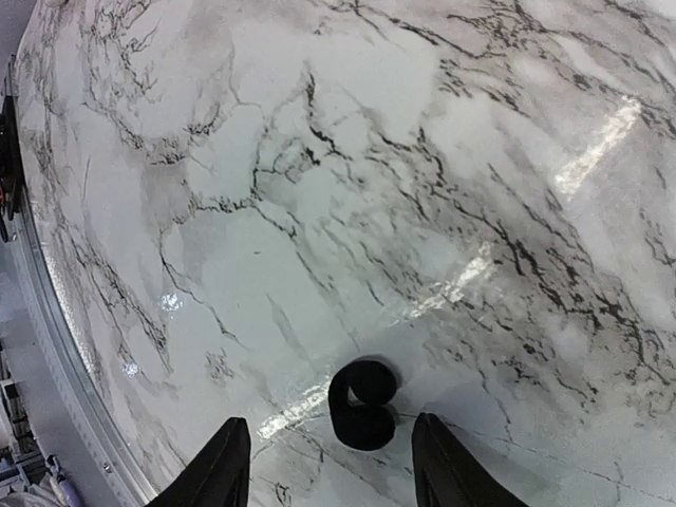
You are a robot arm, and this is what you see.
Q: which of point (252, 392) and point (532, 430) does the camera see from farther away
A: point (252, 392)
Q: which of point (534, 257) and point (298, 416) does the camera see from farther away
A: point (298, 416)
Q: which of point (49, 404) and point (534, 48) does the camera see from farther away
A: point (49, 404)
